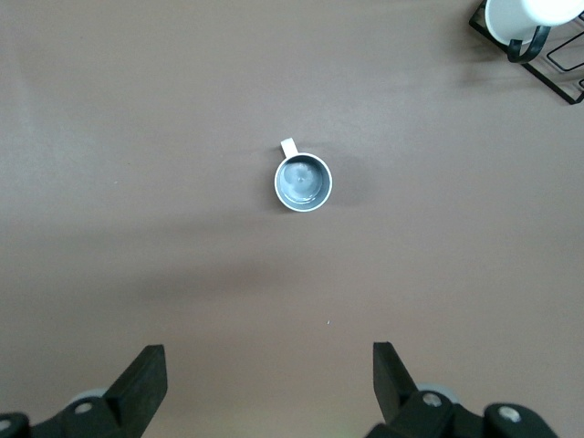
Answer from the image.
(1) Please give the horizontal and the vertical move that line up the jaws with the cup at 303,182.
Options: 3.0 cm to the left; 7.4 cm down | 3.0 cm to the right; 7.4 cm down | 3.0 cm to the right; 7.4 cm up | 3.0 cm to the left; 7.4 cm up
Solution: 3.0 cm to the right; 7.4 cm up
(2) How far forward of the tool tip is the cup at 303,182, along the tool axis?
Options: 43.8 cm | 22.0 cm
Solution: 43.8 cm
